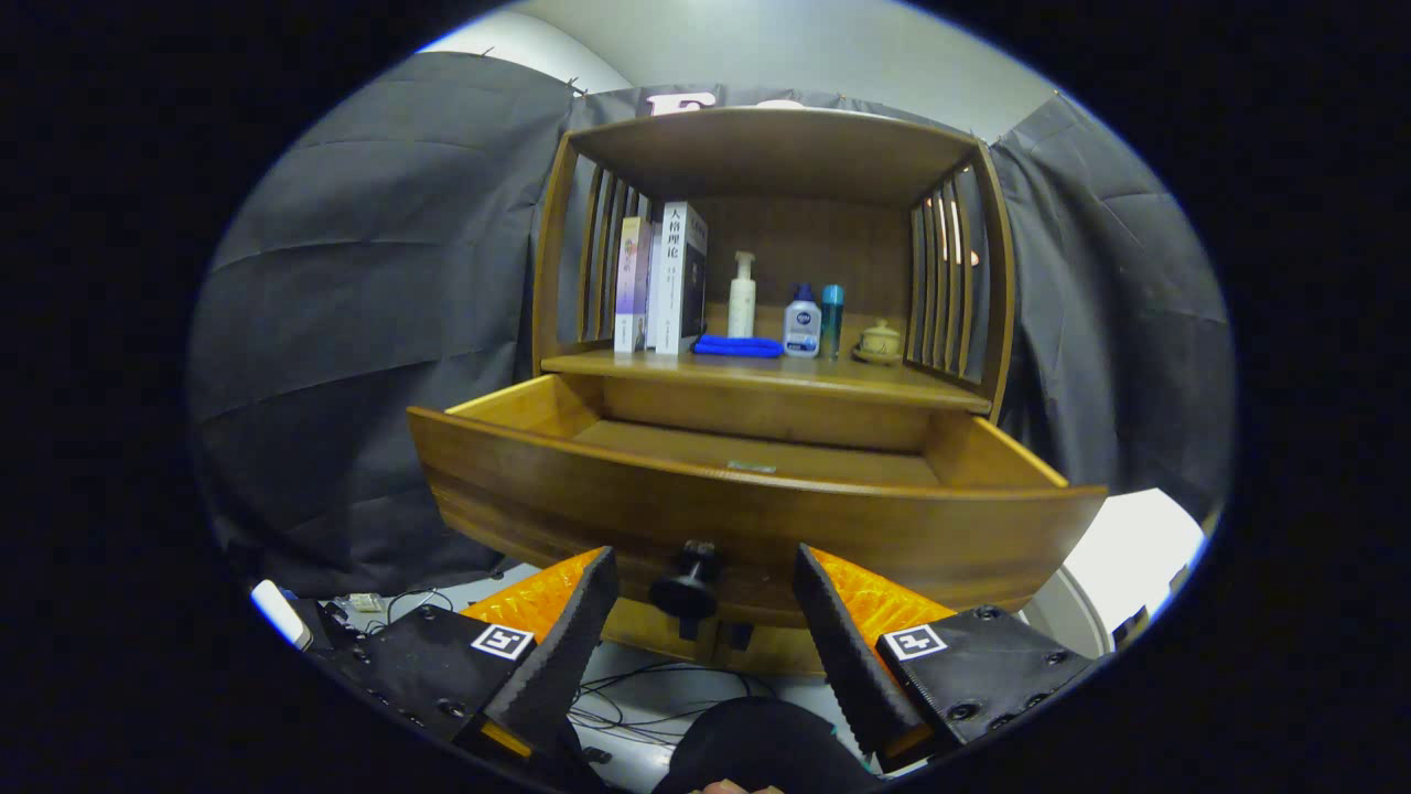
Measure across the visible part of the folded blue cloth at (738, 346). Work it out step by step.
Real size ≈ 13.7 cm
Opposite edges: (692, 344), (783, 349)
Size in pixels = √((783 − 692)² + (349 − 344)²) = 91 px
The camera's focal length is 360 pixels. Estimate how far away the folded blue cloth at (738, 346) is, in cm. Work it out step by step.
Depth = focal length × real size ÷ size in pixels = 360 × 13.7 ÷ 91 = 54.2 cm
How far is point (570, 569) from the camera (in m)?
0.12
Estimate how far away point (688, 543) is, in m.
0.19
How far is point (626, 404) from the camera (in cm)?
53.2
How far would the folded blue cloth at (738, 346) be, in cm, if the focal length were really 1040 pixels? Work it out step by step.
Depth = focal length × real size ÷ size in pixels = 1040 × 13.7 ÷ 91 = 156.6 cm
